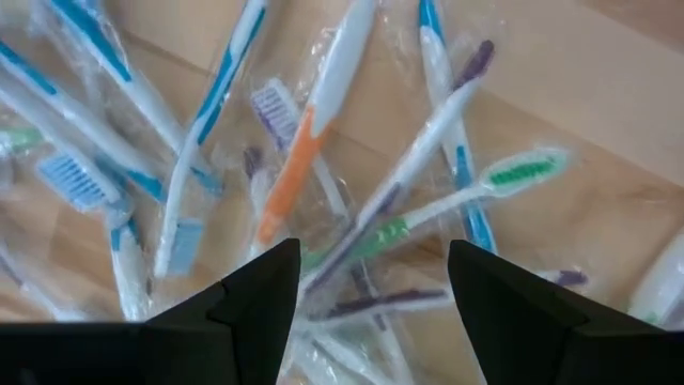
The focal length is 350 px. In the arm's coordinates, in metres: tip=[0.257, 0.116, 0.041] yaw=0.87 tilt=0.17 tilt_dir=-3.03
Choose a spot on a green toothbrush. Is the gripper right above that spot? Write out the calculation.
Green toothbrush: pixel (530, 167)
Spot straight below the gripper: (379, 211)
Gap right in the image ~ 0.060 m
Gap up in the image ~ 0.022 m
Image right, in the arm's axes = (cos(yaw), sin(yaw)) = (cos(0.87), sin(0.87)) = (0.645, 0.764)
Image up, in the arm's axes = (-sin(yaw), cos(yaw)) = (-0.764, 0.645)
Move = gap right * image right + gap up * image up = 0.060 * (0.645, 0.764) + 0.022 * (-0.764, 0.645) = (0.022, 0.060) m
Target = tip + move = (0.257, 0.116) + (0.022, 0.060) = (0.279, 0.176) m
Distance to move = sqrt(0.022**2 + 0.060**2) = 0.064 m
Lined up (within 0.02 m)? 0.064 >= 0.02, so no
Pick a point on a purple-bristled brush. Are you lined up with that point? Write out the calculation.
Purple-bristled brush: pixel (419, 154)
Spot straight below the gripper: (379, 211)
Gap right in the image ~ 0.016 m
Gap up in the image ~ 0.025 m
Image right, in the arm's axes = (cos(yaw), sin(yaw)) = (cos(0.87), sin(0.87)) = (0.645, 0.764)
Image up, in the arm's axes = (-sin(yaw), cos(yaw)) = (-0.764, 0.645)
Move = gap right * image right + gap up * image up = 0.016 * (0.645, 0.764) + 0.025 * (-0.764, 0.645) = (-0.009, 0.028) m
Target = tip + move = (0.257, 0.116) + (-0.009, 0.028) = (0.248, 0.144) m
Distance to move = sqrt((-0.009)**2 + 0.028**2) = 0.029 m
Lined up (within 0.02 m)? 0.029 >= 0.02, so no
